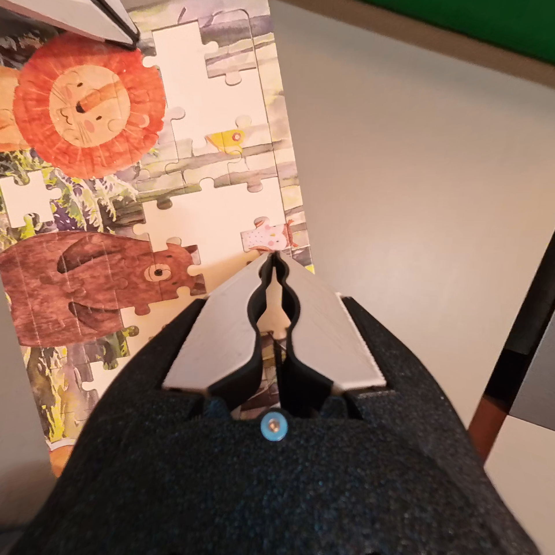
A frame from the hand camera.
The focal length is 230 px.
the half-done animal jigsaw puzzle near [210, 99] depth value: 6 inches
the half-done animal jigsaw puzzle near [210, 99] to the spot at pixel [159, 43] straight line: 2 inches
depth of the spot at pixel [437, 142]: 6 inches
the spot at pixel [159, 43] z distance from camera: 6 inches
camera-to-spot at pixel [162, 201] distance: 6 inches
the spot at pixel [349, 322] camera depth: 3 inches
